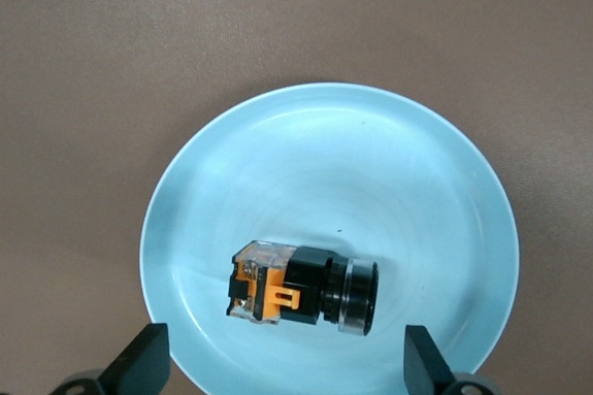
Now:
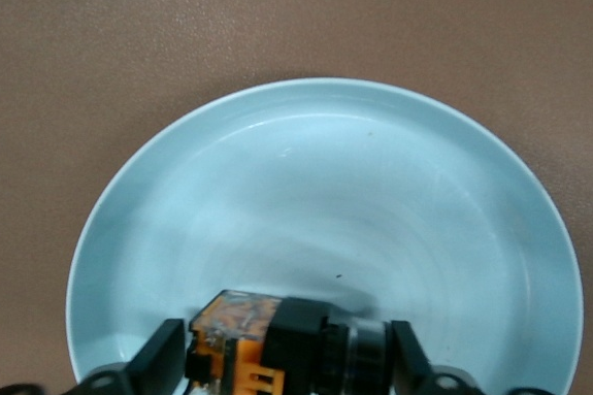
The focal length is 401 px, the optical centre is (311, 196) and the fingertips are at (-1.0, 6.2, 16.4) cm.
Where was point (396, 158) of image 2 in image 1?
[382, 141]
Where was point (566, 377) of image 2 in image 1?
[507, 311]
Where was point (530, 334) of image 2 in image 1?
[484, 277]
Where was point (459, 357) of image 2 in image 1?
[431, 294]
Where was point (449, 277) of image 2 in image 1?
[422, 232]
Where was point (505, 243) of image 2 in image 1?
[466, 207]
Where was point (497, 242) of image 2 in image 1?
[460, 206]
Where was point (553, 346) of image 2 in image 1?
[499, 286]
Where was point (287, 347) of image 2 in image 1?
[302, 275]
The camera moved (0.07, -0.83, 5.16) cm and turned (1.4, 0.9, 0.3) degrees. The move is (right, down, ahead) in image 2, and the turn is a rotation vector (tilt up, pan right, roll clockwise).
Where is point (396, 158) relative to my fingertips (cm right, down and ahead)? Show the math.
Same point in image 1: (382, 141)
Lens distortion: small
Corrected for the turn = (382, 141) rotated by (-1.4, -0.9, -0.3) degrees = (375, 151)
Disparity in x = 375 - 396 = -21 px
Pixels from centre = 375 - 311 = 64 px
Depth = (focal length × move right - pixels from centre × move ahead) / disparity = (401 × 0.07 - 64 × 5.16) / (-21) = (28.07 - 330.24) / (-21) = -302.17 / (-21) = 14.4 cm
Right of the camera = (x - centre x) × depth / focal length = (396 - 311) × 14.4 / 401 = 3.1 cm
Down from the camera = (y - centre y) × depth / focal length = (158 - 196) × 14.4 / 401 = -1.4 cm
From the fingertips = (right, down, depth) - fingertips = (3.1, -1.4, 14.4) - (-1.0, 6.2, 16.4) = (4.1, -7.6, -2.0) cm
Is that point where the fingertips would close? no
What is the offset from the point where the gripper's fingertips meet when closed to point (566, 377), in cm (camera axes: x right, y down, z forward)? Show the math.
Same point in image 1: (507, 311)
Lens distortion: small
Corrected for the turn = (507, 311) rotated by (-1.4, -0.9, -0.3) degrees = (501, 320)
Disparity in x = 501 - 566 = -65 px
Pixels from centre = 501 - 311 = 190 px
Depth = (focal length × move right - pixels from centre × move ahead) / disparity = (401 × 0.07 - 190 × 5.16) / (-65) = (28.07 - 980.4) / (-65) = -952.33 / (-65) = 14.7 cm
Right of the camera ≈ 9.5 cm
Down from the camera ≈ 6.7 cm
From the fingertips = (right, down, depth) - fingertips = (9.5, 6.7, 14.7) - (-1.0, 6.2, 16.4) = (10.5, 0.5, -1.7) cm
Is that point where the fingertips would close? no
